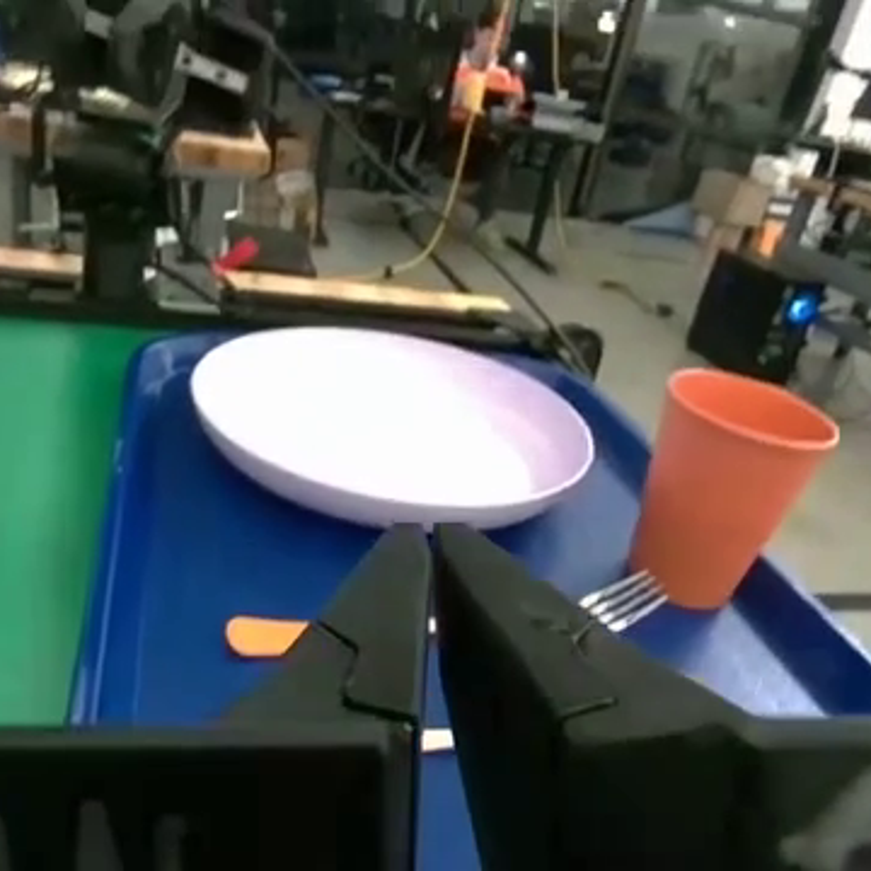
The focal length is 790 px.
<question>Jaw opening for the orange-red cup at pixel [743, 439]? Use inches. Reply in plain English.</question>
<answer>2.7 inches, roughly.</answer>
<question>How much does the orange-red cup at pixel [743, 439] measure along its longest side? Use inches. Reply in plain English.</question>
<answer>4.5 inches end to end.</answer>
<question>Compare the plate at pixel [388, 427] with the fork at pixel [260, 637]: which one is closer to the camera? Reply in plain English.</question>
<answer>Pretty sure it's the fork.</answer>
